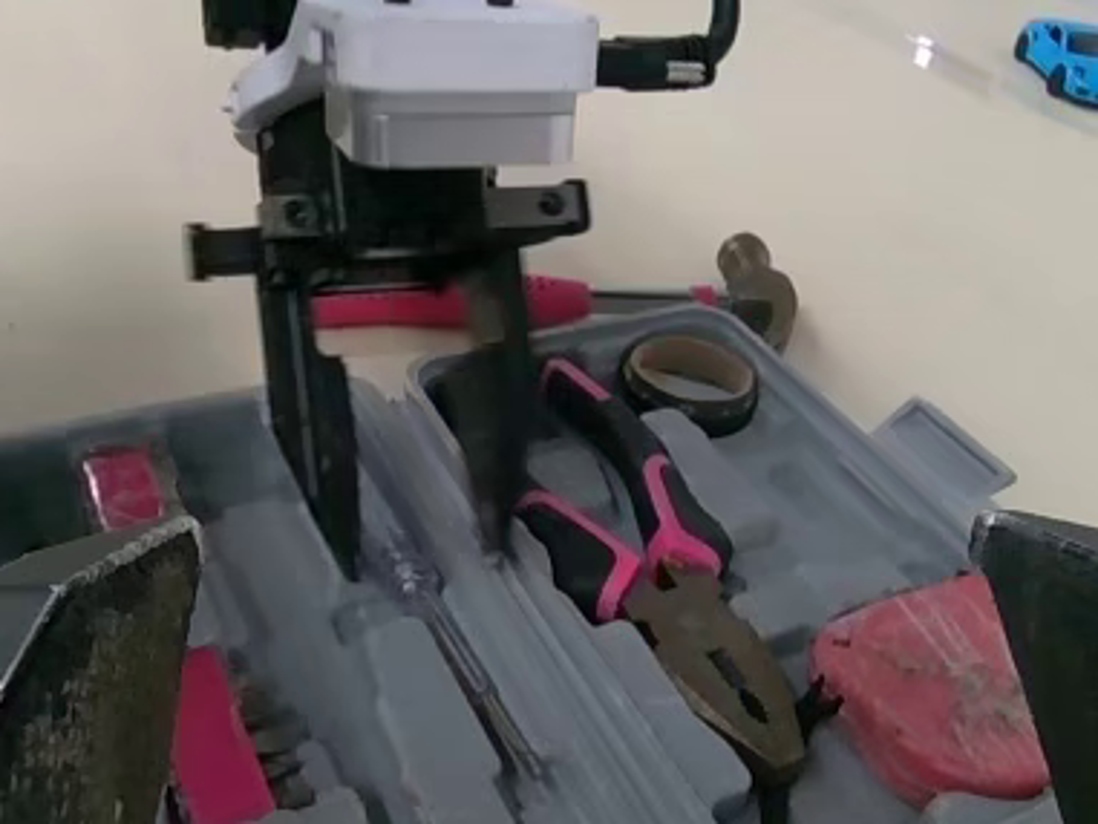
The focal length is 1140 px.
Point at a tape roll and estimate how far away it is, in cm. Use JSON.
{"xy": [684, 378], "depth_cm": 35.7}
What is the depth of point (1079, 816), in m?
0.086
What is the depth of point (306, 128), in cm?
24.5
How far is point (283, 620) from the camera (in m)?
0.269
